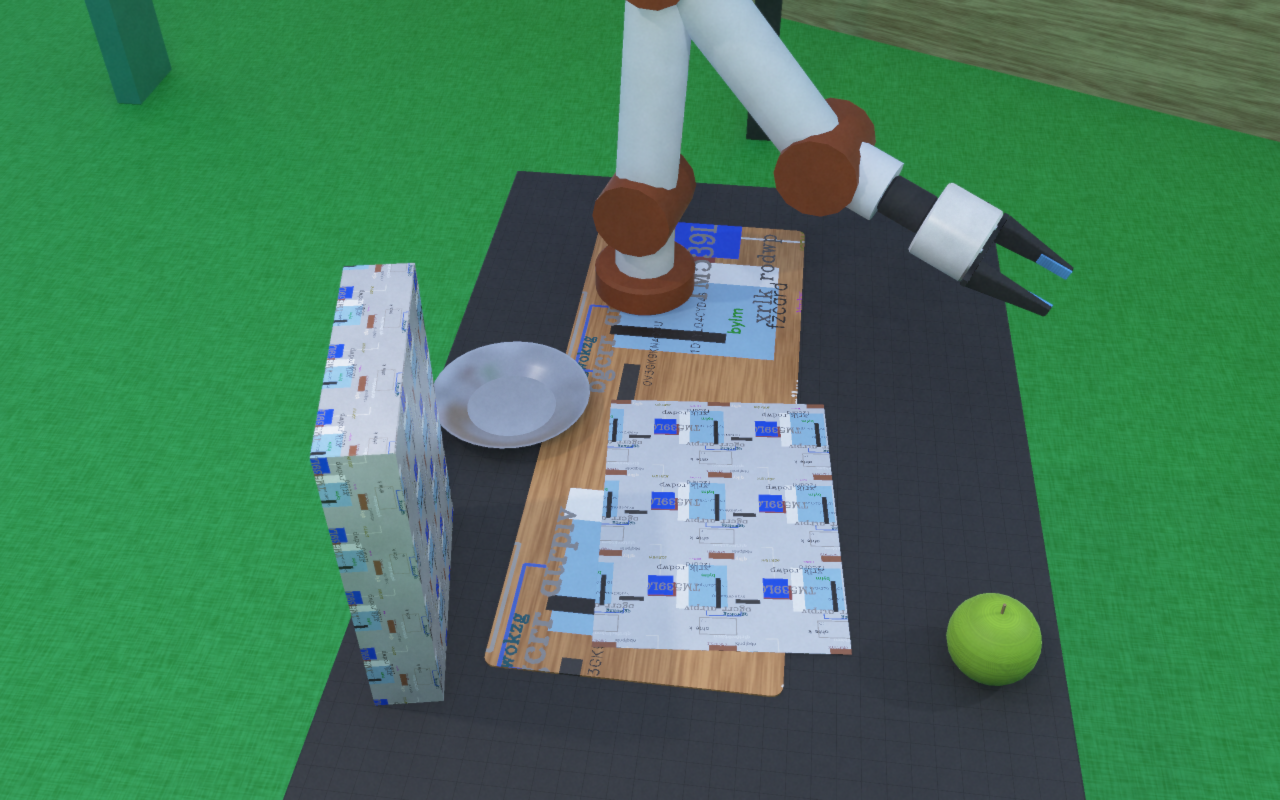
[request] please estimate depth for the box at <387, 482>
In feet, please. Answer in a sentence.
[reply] Measured from the camera, the box at <387, 482> is 2.5 ft away.
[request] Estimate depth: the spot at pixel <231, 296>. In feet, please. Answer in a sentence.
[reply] From the viewpoint of this photo, the spot at pixel <231, 296> is 9.4 ft away.
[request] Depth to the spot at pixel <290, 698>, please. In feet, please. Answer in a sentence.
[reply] The distance between the camera and the spot at pixel <290, 698> comes out to 6.7 ft.
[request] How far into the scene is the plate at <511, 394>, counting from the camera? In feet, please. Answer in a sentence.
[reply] Measured from the camera, the plate at <511, 394> is 3.9 ft away.
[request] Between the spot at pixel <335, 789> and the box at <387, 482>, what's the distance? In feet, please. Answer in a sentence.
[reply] A string stretched from the spot at pixel <335, 789> to the box at <387, 482> would measure 0.9 ft.
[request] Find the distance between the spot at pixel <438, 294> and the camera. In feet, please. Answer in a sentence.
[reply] The spot at pixel <438, 294> lies at roughly 9.4 ft from the camera.
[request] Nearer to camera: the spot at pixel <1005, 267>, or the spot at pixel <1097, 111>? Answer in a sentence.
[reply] Between the spot at pixel <1005, 267> and the spot at pixel <1097, 111>, the one more in the foreground is the spot at pixel <1005, 267>.
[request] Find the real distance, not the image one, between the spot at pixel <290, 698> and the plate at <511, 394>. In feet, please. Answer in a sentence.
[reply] The actual distance between the spot at pixel <290, 698> and the plate at <511, 394> is close to 3.6 ft.
